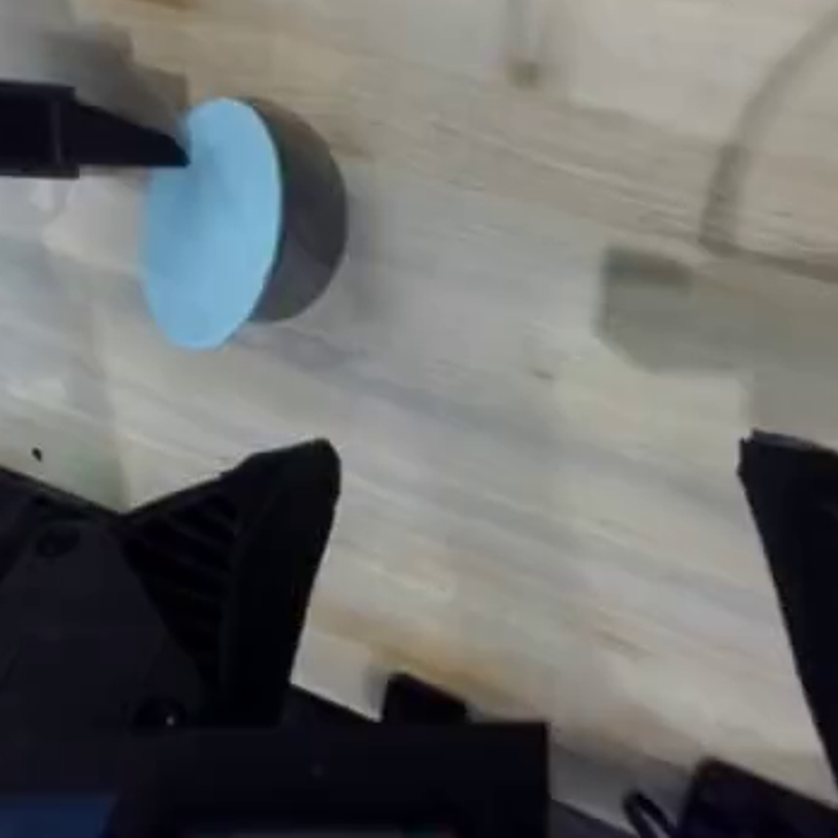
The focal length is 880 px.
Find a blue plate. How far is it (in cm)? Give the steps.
Location: (215, 198)
Edge pixels: (205, 348), (222, 99)
Apparent span = √((222 - 205)² + (348 - 99)²) = 250 px
Actual span ≈ 11.4 cm
Depth = focal length × actual span / apparent span = 880 × 11.4 / 250 = 40.1 cm
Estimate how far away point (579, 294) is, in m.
0.386
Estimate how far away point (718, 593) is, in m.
0.409
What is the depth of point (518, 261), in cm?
39.1
